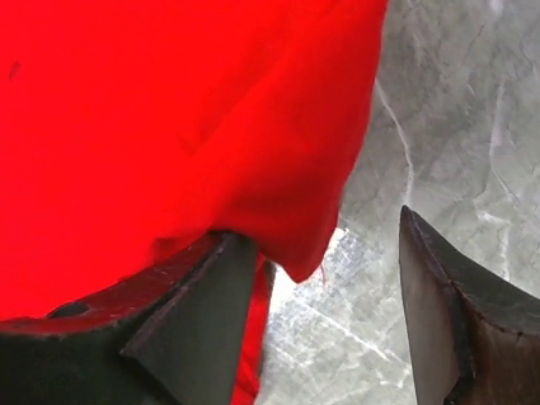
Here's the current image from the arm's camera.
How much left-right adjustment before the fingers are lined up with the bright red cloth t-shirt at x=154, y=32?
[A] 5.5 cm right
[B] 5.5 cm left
[B]
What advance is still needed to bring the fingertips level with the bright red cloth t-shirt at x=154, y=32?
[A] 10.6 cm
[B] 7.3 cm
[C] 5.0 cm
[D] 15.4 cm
[C]
